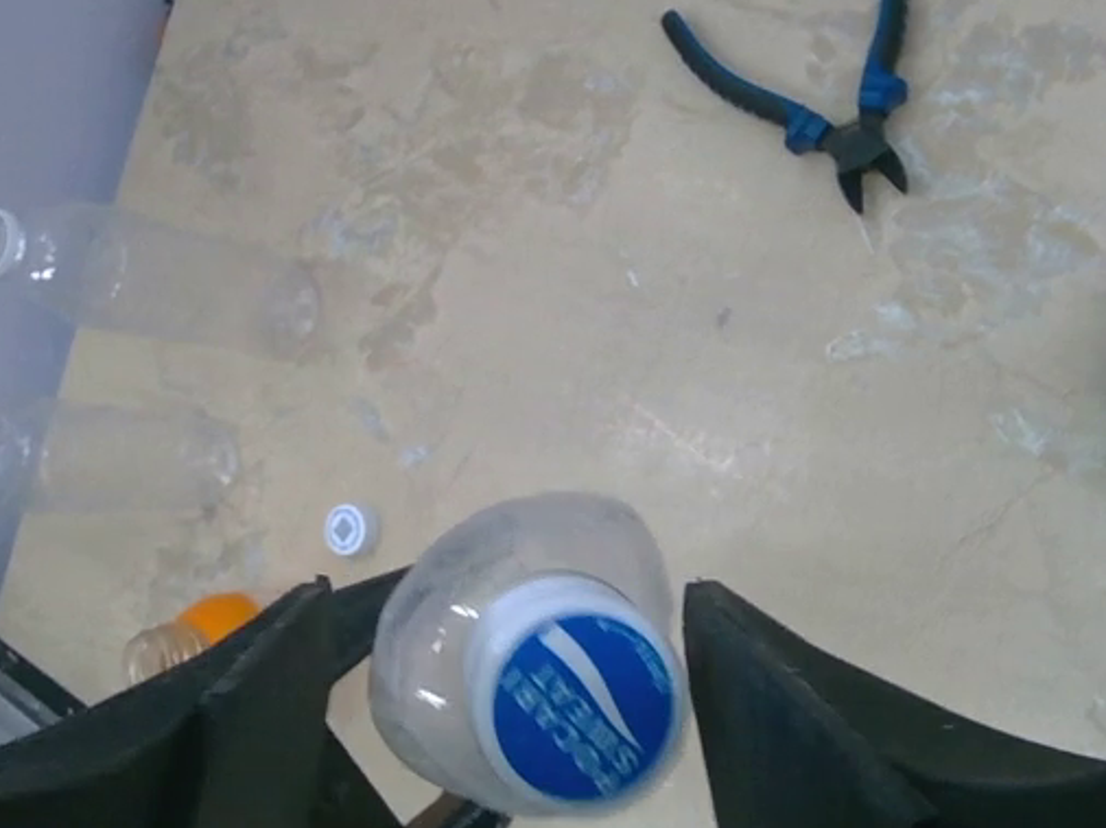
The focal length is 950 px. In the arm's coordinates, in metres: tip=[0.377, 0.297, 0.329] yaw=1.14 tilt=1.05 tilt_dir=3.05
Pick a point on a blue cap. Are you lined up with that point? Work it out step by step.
Blue cap: at (580, 708)
Where the gripper would land if it went straight down: (870, 595)
Offset right in the picture ≈ 0.018 m, ignoring height (the point only appears left of the landing spot because of the viewpoint)
Offset up in the picture ≈ -0.012 m
Picture right, in the arm's axes = (cos(yaw), sin(yaw)) = (cos(1.14), sin(1.14)) = (0.418, 0.909)
Picture up, in the arm's axes = (-sin(yaw), cos(yaw)) = (-0.909, 0.418)
Move = offset right × picture right + offset up × picture up = 0.018 × (0.418, 0.909) + (-0.012) × (-0.909, 0.418) = (0.018, 0.011) m
New position = tip + move = (0.377, 0.297) + (0.018, 0.011) = (0.395, 0.308) m
Length of the move = √(0.018² + 0.011²) = 0.021 m
Lined up (within 0.02 m)? 0.021 ≥ 0.02, so no
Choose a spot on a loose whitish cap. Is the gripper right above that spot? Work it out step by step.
Loose whitish cap: at (344, 529)
Where the gripper would land if it went straight down: (870, 595)
Offset right in the picture ≈ -0.289 m
Offset up in the picture ≈ 0.039 m
Picture right, in the arm's axes = (cos(yaw), sin(yaw)) = (cos(1.14), sin(1.14)) = (0.418, 0.909)
Picture up, in the arm's axes = (-sin(yaw), cos(yaw)) = (-0.909, 0.418)
Move = offset right × picture right + offset up × picture up = -0.289 × (0.418, 0.909) + 0.039 × (-0.909, 0.418) = (-0.156, -0.246) m
New position = tip + move = (0.377, 0.297) + (-0.156, -0.246) = (0.221, 0.051) m
Length of the move = √((-0.156)² + (-0.246)²) = 0.291 m
Lined up (within 0.02 m)? 0.291 ≥ 0.02, so no
